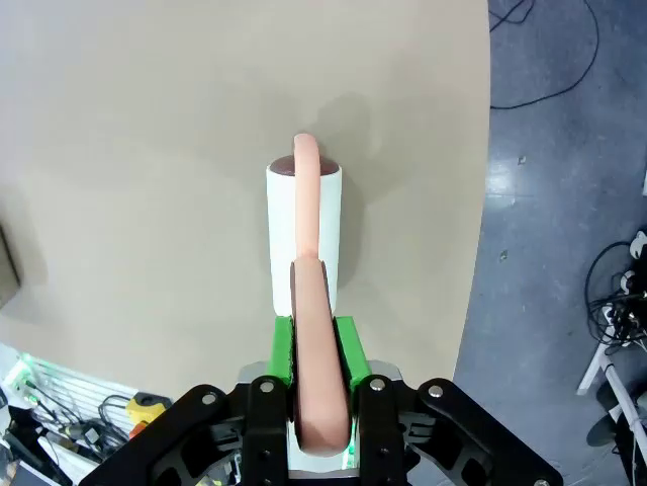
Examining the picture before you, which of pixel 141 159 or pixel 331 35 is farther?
pixel 141 159

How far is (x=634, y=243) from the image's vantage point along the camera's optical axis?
1.017 metres

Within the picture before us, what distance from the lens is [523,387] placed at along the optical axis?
1.403 m

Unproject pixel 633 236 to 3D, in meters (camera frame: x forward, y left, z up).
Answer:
(1.033, -1.169, 0.050)

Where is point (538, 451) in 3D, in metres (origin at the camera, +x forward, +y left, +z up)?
(1.590, -1.201, -1.129)

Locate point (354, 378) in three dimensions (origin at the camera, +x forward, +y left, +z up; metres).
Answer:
(0.113, -0.010, -0.041)

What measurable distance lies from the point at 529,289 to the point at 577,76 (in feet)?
2.527

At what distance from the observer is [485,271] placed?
3.961 feet

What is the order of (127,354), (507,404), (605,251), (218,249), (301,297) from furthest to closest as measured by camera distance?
1. (507,404)
2. (605,251)
3. (127,354)
4. (218,249)
5. (301,297)

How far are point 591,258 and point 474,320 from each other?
0.519 m

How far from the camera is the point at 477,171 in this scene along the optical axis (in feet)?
0.739

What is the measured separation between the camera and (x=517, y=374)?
1374 millimetres

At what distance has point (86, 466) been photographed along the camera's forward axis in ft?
2.644

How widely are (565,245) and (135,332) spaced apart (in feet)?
4.285

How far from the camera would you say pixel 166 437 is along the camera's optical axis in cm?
8.3

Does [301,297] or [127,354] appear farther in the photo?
[127,354]

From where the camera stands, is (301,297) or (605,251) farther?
(605,251)

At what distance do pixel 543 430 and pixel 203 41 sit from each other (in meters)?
2.097

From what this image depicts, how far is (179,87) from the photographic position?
9.32 inches

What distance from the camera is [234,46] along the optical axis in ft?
0.719

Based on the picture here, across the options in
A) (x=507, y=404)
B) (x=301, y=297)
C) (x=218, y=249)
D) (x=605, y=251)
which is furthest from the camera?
(x=507, y=404)

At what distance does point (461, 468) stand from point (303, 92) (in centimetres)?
22.2

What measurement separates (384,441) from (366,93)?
7.86 inches
